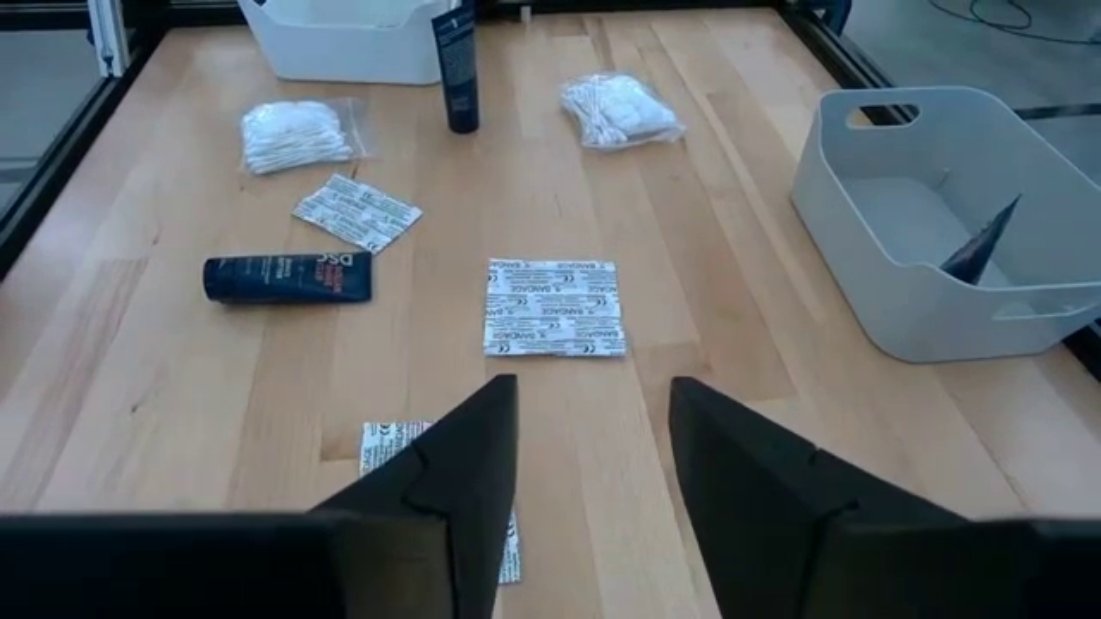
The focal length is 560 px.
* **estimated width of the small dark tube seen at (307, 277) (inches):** 1.3
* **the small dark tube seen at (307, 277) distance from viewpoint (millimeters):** 371
